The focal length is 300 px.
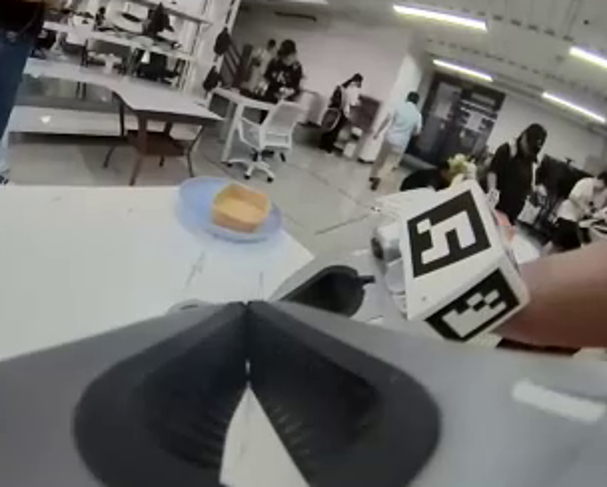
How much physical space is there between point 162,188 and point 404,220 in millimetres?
584

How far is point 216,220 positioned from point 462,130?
20.197ft

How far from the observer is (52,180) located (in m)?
1.522

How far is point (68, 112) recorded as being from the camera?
2.118 m

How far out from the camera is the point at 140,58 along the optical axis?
105.07 inches

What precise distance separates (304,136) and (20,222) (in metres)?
5.512

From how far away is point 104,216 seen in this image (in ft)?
1.565

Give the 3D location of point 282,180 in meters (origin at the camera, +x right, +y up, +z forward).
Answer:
(-0.224, 0.698, 3.350)

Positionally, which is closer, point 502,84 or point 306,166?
point 306,166

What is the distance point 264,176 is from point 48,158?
2172 millimetres

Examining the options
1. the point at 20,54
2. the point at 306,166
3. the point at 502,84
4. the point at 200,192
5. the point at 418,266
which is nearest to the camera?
the point at 418,266

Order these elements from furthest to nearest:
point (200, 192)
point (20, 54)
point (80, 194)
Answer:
point (20, 54) → point (200, 192) → point (80, 194)

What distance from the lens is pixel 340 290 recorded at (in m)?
0.267

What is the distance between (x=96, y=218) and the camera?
0.461 metres

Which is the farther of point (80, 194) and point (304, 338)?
point (80, 194)

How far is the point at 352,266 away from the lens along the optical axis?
0.860 feet

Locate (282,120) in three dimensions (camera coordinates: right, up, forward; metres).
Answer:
(-0.180, 1.209, 2.827)

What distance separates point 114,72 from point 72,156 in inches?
40.27

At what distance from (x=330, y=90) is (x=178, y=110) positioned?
4278 mm

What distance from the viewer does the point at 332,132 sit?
5.387 metres

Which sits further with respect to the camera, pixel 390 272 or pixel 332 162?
pixel 332 162

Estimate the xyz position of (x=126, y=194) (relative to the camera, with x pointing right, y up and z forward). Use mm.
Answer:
(-371, 90, 561)

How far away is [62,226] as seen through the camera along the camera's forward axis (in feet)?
1.319
